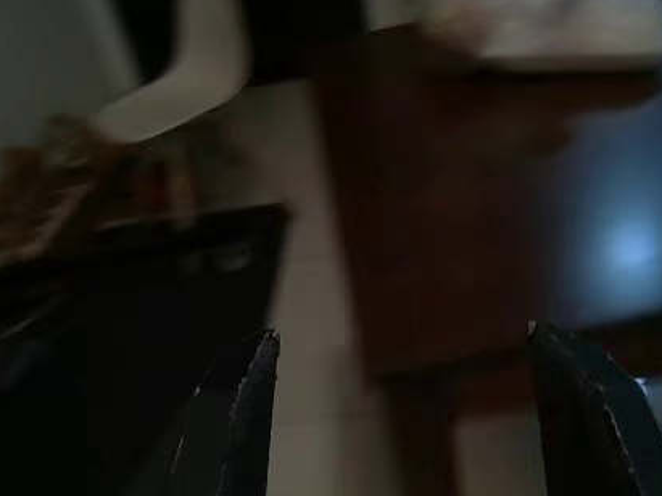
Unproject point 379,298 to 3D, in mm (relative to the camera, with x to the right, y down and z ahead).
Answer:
(29, 31, 398)

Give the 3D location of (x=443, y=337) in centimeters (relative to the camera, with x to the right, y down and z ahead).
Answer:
(6.2, 4.9, 36.1)

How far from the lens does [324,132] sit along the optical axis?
0.65 metres

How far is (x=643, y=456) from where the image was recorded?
0.07 m

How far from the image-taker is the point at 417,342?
1.186 feet

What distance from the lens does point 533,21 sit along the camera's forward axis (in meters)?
0.63

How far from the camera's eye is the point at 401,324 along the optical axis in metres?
0.38

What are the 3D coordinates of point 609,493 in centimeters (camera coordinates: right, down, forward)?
(3.3, 2.9, 7.6)

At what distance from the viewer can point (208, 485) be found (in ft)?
0.24

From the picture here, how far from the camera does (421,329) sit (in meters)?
0.37

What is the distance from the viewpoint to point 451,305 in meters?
0.38

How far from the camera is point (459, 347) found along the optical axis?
13.89 inches
